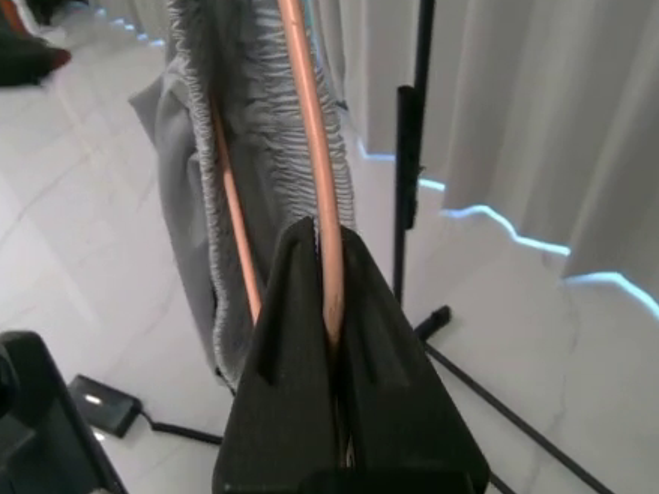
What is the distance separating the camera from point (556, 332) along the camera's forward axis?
1.31 m

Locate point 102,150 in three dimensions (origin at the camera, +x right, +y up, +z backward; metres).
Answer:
(-0.978, 0.416, -1.989)

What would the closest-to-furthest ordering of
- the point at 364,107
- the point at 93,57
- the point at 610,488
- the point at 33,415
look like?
1. the point at 33,415
2. the point at 610,488
3. the point at 364,107
4. the point at 93,57

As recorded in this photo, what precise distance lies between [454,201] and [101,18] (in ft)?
8.89

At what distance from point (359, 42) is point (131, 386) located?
1.30 meters

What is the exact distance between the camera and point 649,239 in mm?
1270

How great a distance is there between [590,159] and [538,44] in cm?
31.3

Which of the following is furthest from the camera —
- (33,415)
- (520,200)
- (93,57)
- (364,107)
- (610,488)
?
(93,57)

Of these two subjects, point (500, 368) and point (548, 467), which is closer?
point (548, 467)

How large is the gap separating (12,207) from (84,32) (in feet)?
5.54

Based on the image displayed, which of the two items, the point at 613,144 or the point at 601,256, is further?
the point at 601,256

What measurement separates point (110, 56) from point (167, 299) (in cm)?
187.8

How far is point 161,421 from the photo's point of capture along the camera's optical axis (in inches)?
45.83

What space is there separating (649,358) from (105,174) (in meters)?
1.88

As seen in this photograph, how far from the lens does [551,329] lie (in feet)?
4.32

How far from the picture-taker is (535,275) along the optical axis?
144.2cm

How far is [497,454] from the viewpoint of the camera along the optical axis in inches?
43.34

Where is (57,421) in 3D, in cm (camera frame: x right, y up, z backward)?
(-23.9, -15.3, -40.0)

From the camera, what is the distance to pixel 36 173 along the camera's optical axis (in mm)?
1911

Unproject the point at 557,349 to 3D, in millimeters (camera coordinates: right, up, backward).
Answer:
(566, -255, -1278)

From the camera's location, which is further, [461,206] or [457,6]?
[461,206]

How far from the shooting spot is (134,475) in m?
1.08

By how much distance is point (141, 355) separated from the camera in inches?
51.18
